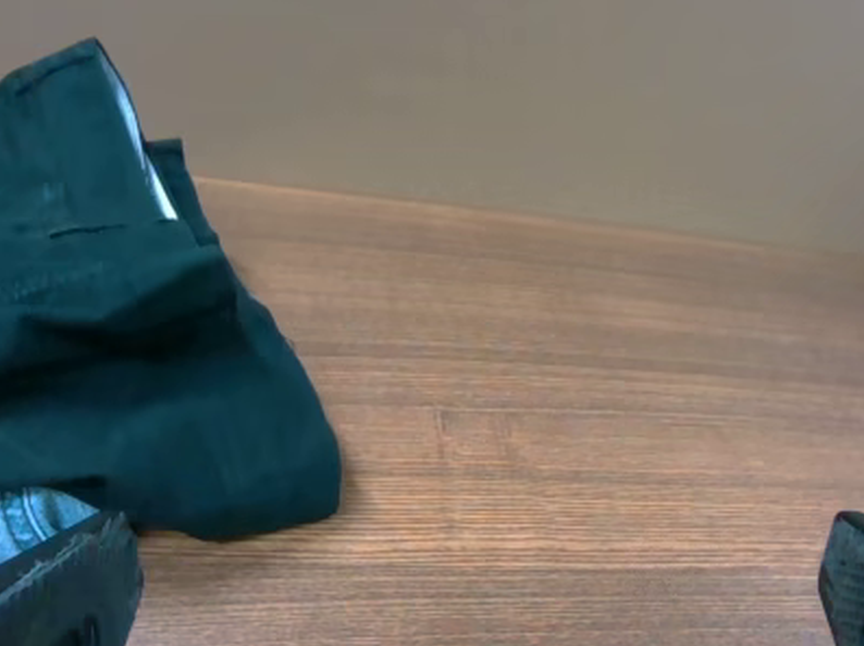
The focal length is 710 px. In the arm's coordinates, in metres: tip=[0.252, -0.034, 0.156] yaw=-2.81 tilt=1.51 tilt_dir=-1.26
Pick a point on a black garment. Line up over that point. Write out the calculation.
Black garment: pixel (38, 346)
Going straight down, the gripper lands: below the image
Gap right in the image ~ -0.142 m
Gap up in the image ~ 0.140 m
Image right, in the arm's axes = (cos(yaw), sin(yaw)) = (cos(-2.81), sin(-2.81)) = (-0.946, -0.326)
Image up, in the arm's axes = (-sin(yaw), cos(yaw)) = (0.326, -0.946)
Move = gap right * image right + gap up * image up = -0.142 * (-0.946, -0.326) + 0.140 * (0.326, -0.946) = (0.180, -0.086) m
Target = tip + move = (0.252, -0.034) + (0.180, -0.086) = (0.432, -0.120) m
Distance to move = sqrt(0.180**2 + (-0.086)**2) = 0.199 m
Lined up already (within 0.02 m)? 0.199 >= 0.02, so no
